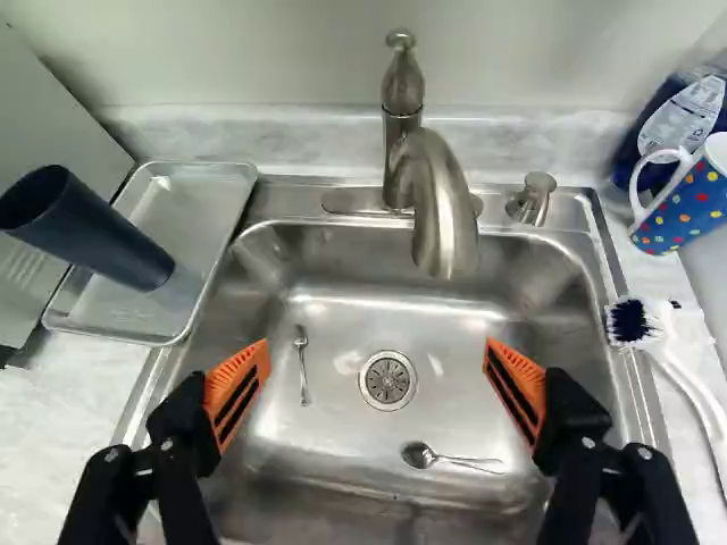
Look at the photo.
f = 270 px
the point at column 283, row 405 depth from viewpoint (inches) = 20.5
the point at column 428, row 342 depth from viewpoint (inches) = 21.9
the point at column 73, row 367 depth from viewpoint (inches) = 14.5
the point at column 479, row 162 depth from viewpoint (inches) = 17.6
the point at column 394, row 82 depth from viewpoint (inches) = 10.8
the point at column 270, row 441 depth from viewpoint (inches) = 19.6
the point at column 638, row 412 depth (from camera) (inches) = 12.1
